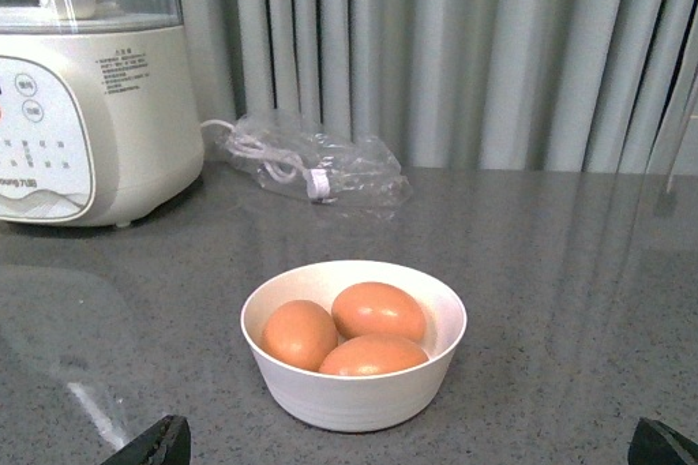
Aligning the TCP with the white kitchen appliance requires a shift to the left.
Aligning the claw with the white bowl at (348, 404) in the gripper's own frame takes 1.2 centimetres left and 9.6 centimetres down.
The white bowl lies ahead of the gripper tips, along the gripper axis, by 12.4 centimetres.
